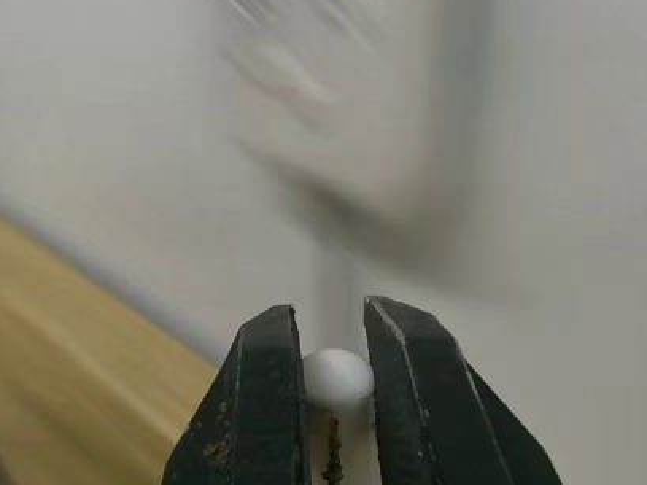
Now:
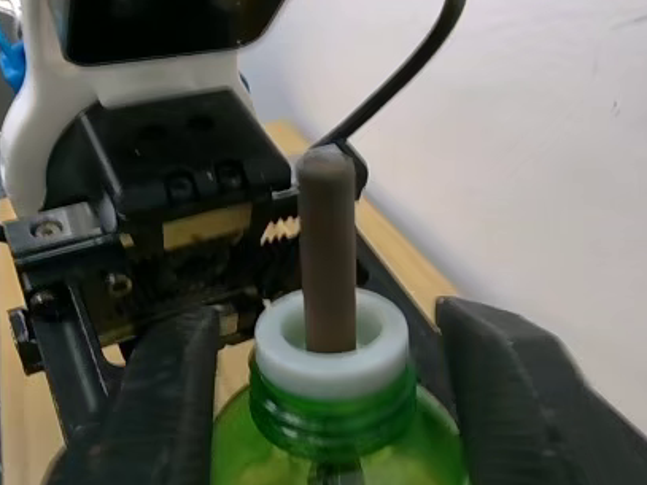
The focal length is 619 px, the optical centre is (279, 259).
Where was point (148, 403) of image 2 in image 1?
on the gripper
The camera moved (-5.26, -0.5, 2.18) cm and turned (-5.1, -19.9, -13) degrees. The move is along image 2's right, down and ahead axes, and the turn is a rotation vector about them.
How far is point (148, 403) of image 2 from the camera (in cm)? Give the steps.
Same point in image 1: it moves with the camera, so can't triangulate
Depth by eye ≈ 6.9 cm
